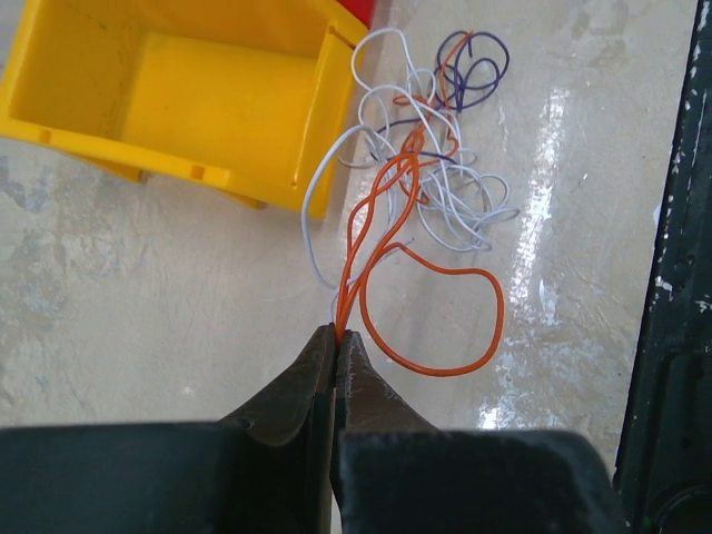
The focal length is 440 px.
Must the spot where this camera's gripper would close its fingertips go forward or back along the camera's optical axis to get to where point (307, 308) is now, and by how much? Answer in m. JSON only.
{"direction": "forward", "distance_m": 0.136}

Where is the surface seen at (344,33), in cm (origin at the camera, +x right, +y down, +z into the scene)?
(-1.1, -13.7, 24.9)

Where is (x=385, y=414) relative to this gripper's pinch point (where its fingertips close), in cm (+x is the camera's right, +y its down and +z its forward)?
(1.2, 0.2, -6.8)

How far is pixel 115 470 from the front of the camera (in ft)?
0.10

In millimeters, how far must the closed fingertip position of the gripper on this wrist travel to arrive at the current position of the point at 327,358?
35

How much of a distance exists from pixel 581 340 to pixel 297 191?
19.2 cm

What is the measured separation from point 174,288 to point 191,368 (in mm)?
56

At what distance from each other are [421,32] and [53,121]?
0.23 metres

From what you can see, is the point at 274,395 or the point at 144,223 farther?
the point at 144,223

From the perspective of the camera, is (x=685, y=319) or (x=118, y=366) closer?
(x=685, y=319)

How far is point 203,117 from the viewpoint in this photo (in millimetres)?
299

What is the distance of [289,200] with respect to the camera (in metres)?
0.24

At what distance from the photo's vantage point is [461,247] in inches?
10.84

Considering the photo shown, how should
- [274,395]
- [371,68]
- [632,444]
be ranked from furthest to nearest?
[371,68] > [632,444] > [274,395]

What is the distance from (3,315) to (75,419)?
93mm

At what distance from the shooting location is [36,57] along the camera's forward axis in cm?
23.7

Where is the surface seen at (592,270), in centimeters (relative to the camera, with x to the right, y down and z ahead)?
(14.1, 0.0, 26.5)

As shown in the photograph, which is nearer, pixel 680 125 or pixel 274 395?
pixel 274 395

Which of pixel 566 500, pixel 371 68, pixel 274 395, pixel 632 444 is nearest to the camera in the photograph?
pixel 566 500

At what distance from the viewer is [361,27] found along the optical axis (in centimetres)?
25.6

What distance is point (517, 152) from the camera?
0.902 feet

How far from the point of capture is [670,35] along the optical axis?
268 millimetres

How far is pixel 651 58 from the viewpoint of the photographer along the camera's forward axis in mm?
269

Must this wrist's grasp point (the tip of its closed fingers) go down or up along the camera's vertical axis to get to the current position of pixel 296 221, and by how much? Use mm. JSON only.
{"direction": "up", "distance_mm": 57}

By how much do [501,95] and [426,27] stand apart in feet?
0.22

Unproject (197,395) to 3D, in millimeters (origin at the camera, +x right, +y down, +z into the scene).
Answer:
(-111, 83, 288)

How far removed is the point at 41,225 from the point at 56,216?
0.01 m
